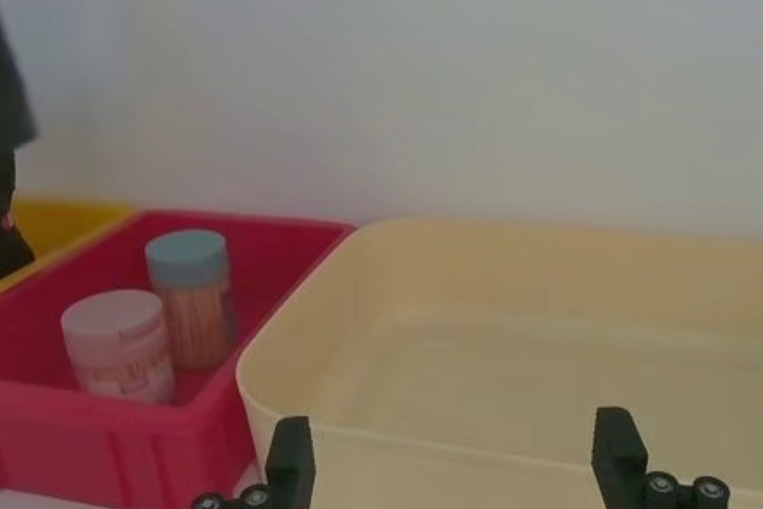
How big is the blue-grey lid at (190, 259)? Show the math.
Physical size ≈ 4.7 cm
Endpoints: (148, 259), (227, 259)
Apparent size = 227 − 148 = 79 px
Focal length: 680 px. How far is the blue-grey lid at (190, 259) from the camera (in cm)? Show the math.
Depth = focal length × physical size / apparent size = 680 × 4.7 / 79 = 40.5 cm
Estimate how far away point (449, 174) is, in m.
0.49
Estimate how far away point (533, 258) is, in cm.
47.4
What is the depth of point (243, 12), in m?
0.47
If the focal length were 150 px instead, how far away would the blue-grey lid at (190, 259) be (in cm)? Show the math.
Depth = focal length × physical size / apparent size = 150 × 4.7 / 79 = 8.9 cm
